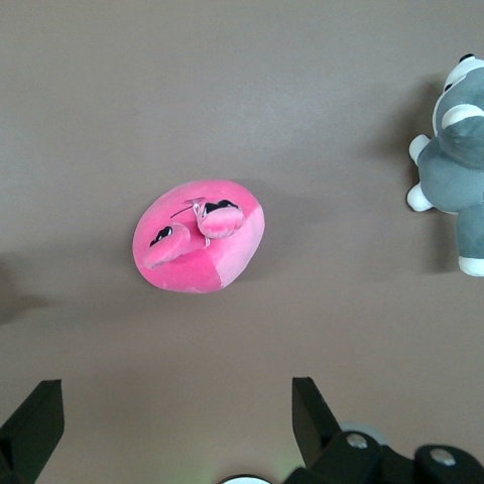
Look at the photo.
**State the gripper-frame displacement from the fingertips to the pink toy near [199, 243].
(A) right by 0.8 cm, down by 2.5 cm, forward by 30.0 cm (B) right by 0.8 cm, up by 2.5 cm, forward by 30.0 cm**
B

